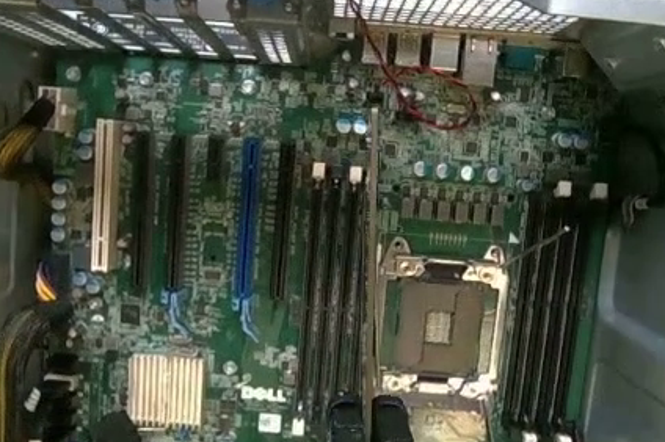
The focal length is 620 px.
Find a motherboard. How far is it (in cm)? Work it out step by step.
Location: (232, 202)
Endpoints: (70, 288), (597, 275)
Size in the image = sqrt((597 - 70)^2 + (288 - 275)^2) = 527 px
True size: about 30.7 cm
Distance = focal length * true size / size in the image = 620 * 30.7 / 527 = 36.1 cm
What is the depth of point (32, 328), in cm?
29.0
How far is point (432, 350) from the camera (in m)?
0.36
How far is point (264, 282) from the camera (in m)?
0.36
